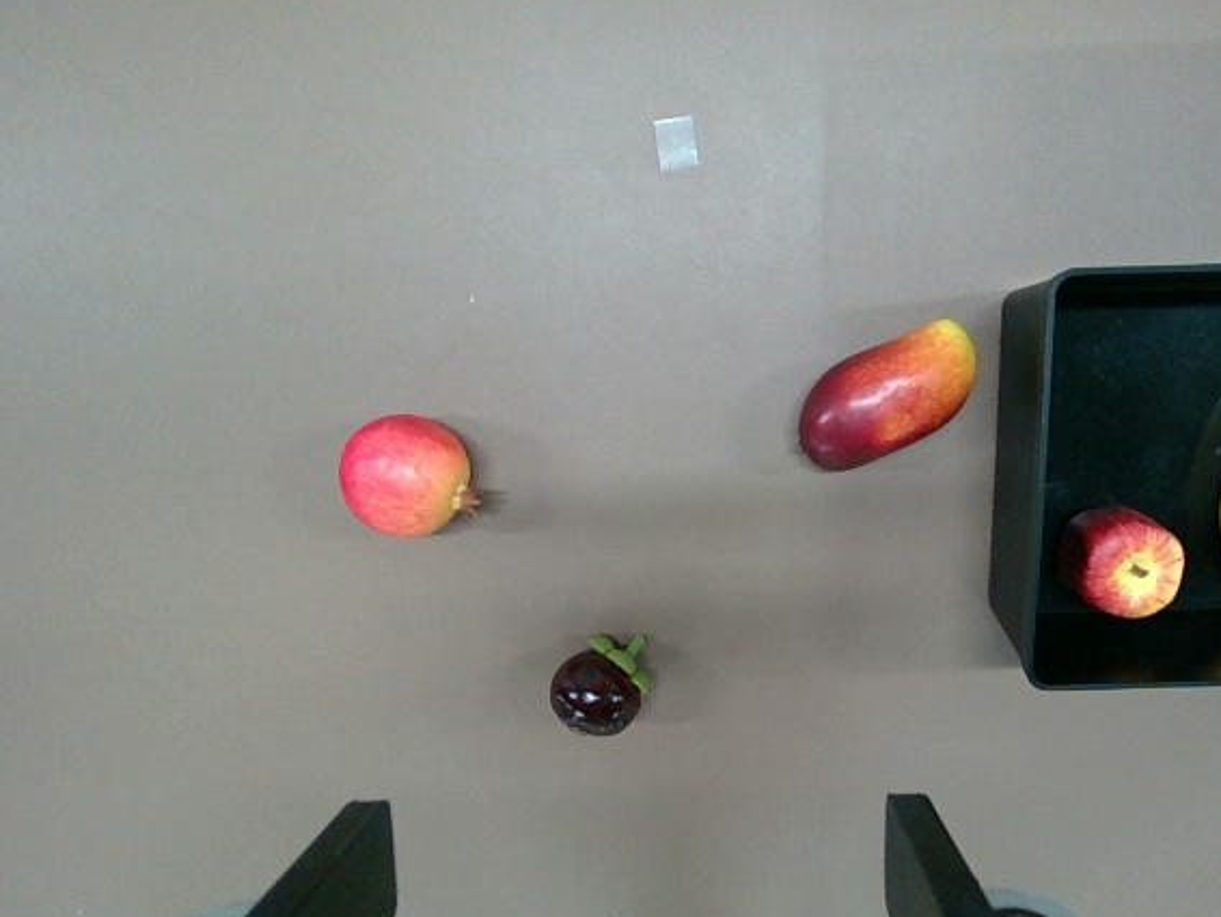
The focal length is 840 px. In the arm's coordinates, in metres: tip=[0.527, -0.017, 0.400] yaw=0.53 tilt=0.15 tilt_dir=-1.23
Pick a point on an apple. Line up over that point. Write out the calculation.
Apple: pixel (1118, 557)
Spot straight below the gripper: (698, 452)
Error right in the picture ≈ 0.258 m
Error up in the picture ≈ -0.060 m
Picture right, in the arm's axes = (cos(yaw), sin(yaw)) = (cos(0.53), sin(0.53)) = (0.863, 0.506)
Picture up, in the arm's axes = (-sin(yaw), cos(yaw)) = (-0.506, 0.863)
Move = error right * picture right + error up * picture up = 0.258 * (0.863, 0.506) + (-0.060) * (-0.506, 0.863) = (0.253, 0.079) m
New position = tip + move = (0.527, -0.017) + (0.253, 0.079) = (0.780, 0.062) m
Length of the move = sqrt(0.253^2 + 0.079^2) = 0.265 m
Lined up before moving (within 0.02 m)? 0.265 >= 0.02, so no
